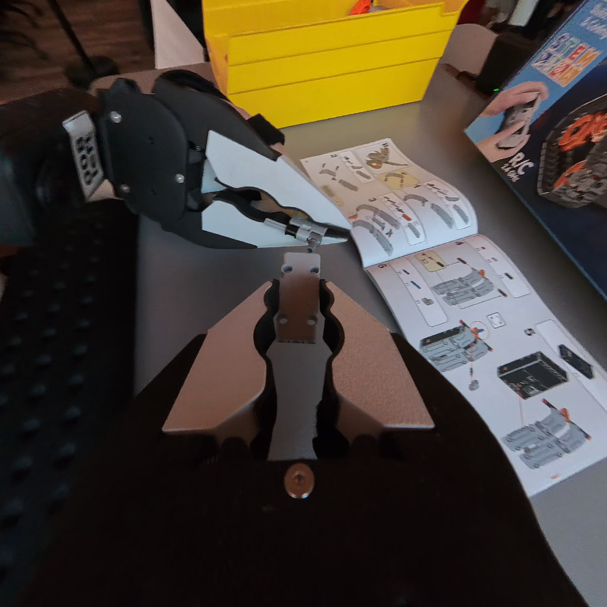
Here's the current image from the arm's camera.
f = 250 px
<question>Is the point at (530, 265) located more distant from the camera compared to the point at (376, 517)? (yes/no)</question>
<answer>Yes.</answer>
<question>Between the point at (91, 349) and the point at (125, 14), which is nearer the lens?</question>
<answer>The point at (91, 349).</answer>
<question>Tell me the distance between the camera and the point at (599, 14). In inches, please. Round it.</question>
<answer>8 in.</answer>
